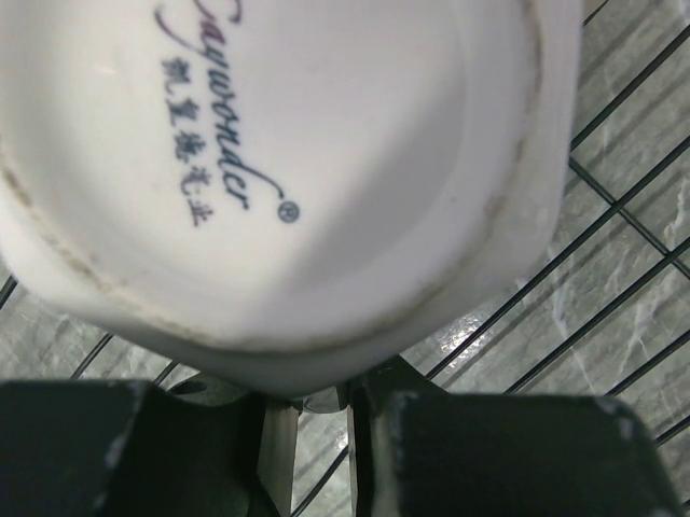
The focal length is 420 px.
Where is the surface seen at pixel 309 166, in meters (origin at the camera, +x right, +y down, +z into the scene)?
(-0.005, -0.015, 0.065)

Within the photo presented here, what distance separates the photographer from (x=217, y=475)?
0.171 feet

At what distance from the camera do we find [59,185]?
0.206ft

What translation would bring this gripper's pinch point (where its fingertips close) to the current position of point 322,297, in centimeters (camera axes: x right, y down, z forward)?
(0.3, -1.2, -8.1)

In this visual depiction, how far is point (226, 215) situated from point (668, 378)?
199 mm

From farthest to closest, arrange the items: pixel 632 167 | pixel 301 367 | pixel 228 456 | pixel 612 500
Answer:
pixel 632 167 > pixel 301 367 > pixel 228 456 > pixel 612 500

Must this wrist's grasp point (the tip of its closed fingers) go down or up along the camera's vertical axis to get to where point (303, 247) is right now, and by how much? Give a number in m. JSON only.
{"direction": "up", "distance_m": 0.020}

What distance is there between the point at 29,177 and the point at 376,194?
2.03 inches

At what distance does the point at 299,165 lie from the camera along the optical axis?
64 mm

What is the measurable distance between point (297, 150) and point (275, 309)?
0.082 feet

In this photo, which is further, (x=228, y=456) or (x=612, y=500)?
(x=228, y=456)

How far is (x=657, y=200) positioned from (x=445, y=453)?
17.8 centimetres

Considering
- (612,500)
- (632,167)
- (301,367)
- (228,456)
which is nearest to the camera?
(612,500)

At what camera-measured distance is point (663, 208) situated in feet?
0.532

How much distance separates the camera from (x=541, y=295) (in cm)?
17.6

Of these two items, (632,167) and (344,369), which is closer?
(344,369)

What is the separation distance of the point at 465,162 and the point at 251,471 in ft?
0.187

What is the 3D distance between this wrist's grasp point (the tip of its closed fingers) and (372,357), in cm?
7.2

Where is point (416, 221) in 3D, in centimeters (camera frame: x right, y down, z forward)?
(1.2, -0.6, 6.9)

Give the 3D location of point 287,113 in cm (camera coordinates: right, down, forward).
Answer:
(-0.8, -2.2, 6.3)

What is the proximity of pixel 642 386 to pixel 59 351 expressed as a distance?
0.276m

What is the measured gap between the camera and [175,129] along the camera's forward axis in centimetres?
6.3

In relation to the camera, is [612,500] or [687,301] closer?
[612,500]

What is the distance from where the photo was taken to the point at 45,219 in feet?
0.204

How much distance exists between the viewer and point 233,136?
0.207 ft

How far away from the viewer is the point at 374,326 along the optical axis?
7.0cm

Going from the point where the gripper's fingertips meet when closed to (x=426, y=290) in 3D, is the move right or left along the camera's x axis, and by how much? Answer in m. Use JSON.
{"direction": "right", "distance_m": 0.019}
